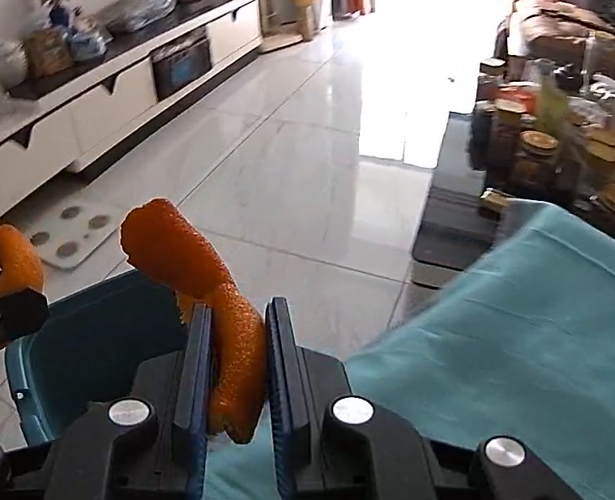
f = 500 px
> The point at [272, 99] or the point at [295, 58]: which one is farther away from the camera? Use a full sentence.
Of the two, the point at [272, 99] and the point at [295, 58], the farther is the point at [295, 58].
> The point at [241, 201] or the point at [416, 463]: which one is farther away from the camera? Use a full sentence.
Of the two, the point at [241, 201] and the point at [416, 463], the farther is the point at [241, 201].
> The point at [298, 382] or the point at [268, 468]: which one is farther away from the camera? Use a full sentence.
Of the two, the point at [298, 382] and the point at [268, 468], the farther is the point at [268, 468].
> Distance of the point at [450, 66] from the lens? Use a full sentence.
Measured from the camera, the point at [450, 66] is 8.8 feet away.
